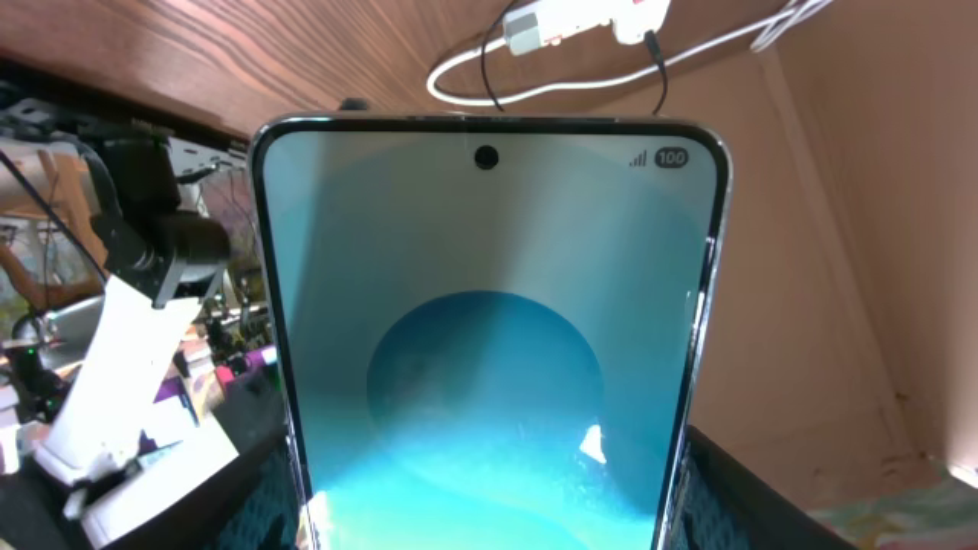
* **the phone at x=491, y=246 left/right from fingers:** Right 0.001 meters
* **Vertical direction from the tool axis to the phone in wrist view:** Up
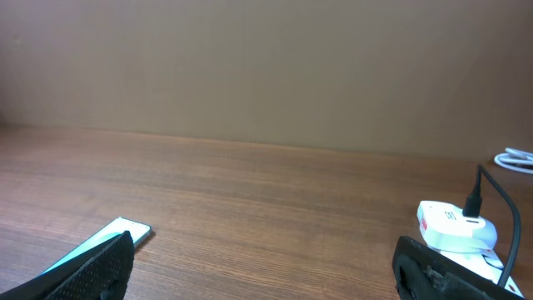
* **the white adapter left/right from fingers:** Right 0.206 meters
